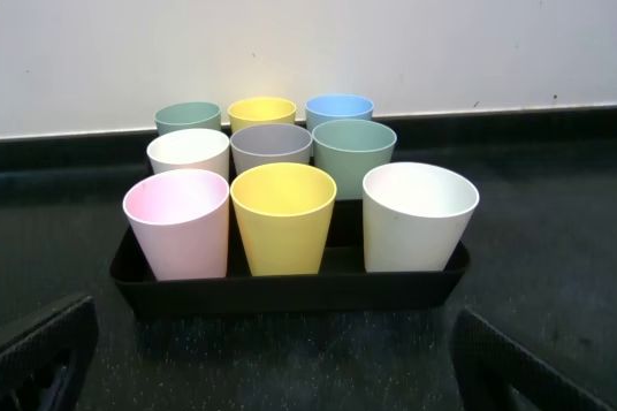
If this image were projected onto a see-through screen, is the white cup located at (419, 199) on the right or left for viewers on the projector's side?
right
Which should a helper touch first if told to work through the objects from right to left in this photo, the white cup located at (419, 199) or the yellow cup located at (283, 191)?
the white cup
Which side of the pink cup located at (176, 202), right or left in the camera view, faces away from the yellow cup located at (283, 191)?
left
